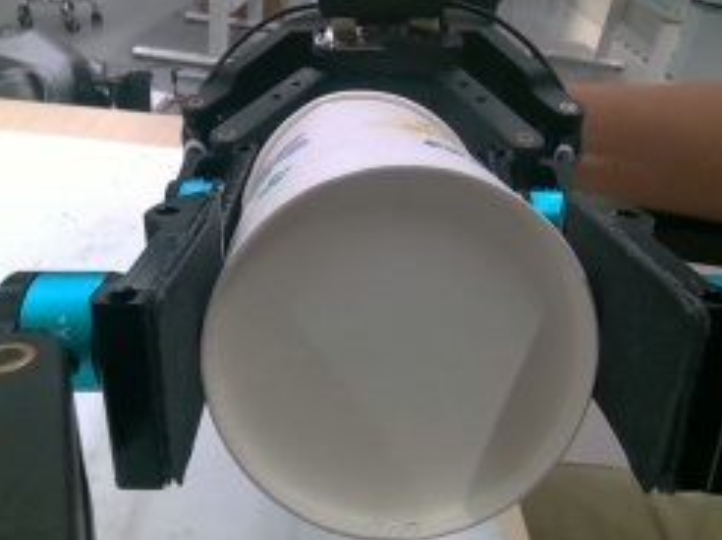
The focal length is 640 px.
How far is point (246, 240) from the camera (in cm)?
8.0
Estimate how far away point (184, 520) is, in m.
0.237
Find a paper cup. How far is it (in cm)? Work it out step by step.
Location: (399, 329)
Edges: (249, 473), (514, 192)
Size in the image = √((514 - 249)² + (473 - 192)²) = 386 px
Real size ≈ 5.0 cm
Distance from the camera = focal length × real size / size in the image = 640 × 5.0 / 386 = 8.3 cm
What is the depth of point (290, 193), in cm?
8.2
